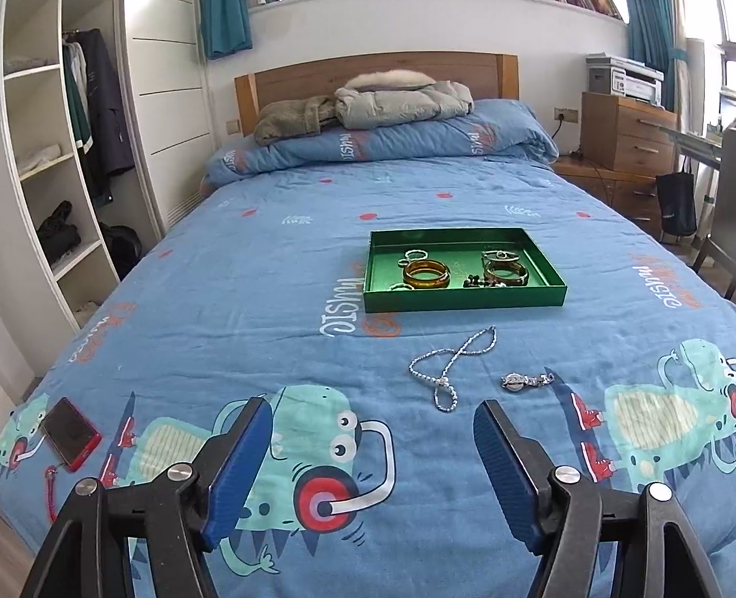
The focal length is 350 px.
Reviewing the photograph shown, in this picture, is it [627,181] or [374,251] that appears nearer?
[374,251]

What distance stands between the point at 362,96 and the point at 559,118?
1249 millimetres

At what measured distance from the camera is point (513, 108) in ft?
4.586

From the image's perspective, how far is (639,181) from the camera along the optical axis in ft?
4.688

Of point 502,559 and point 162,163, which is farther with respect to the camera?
point 162,163

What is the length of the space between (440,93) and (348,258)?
114.2cm

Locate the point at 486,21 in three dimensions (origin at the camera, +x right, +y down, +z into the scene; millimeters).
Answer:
(647, -1547, 1394)

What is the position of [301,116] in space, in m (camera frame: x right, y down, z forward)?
(-0.286, -0.778, 1.325)

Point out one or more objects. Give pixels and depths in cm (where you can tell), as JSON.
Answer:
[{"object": "silver bead necklace", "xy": [442, 382]}, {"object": "red phone", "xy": [71, 432]}, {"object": "wardrobe", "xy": [60, 123]}, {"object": "dark bangle", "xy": [504, 273]}, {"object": "small silver watch", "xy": [526, 379], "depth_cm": 35.8}, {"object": "amber bangle", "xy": [426, 274]}]

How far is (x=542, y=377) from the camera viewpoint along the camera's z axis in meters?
0.353

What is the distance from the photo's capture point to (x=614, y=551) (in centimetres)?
18.9

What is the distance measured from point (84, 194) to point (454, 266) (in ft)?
4.371

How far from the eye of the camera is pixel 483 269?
0.555 m

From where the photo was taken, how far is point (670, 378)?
0.316 m

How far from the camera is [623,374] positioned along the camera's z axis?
34.2 centimetres

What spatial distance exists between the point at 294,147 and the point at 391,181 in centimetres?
54.3

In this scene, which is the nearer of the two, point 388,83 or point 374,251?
point 374,251

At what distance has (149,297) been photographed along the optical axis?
2.090 ft
